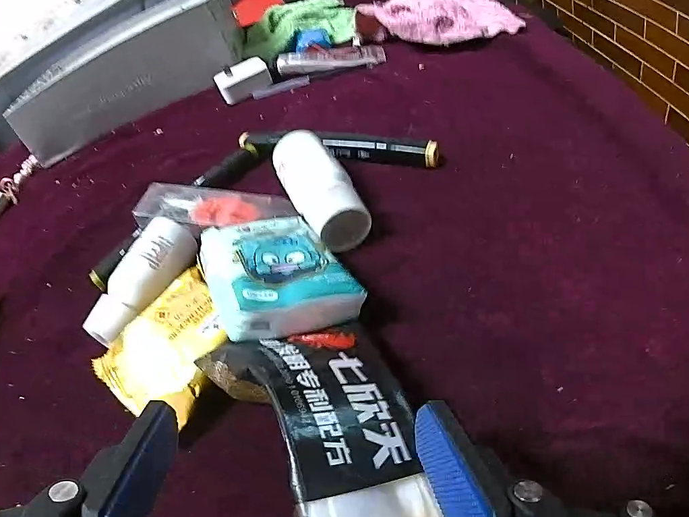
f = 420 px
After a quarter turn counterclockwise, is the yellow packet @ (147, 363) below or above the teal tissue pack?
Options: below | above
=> below
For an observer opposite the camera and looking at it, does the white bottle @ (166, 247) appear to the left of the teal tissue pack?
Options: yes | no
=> no
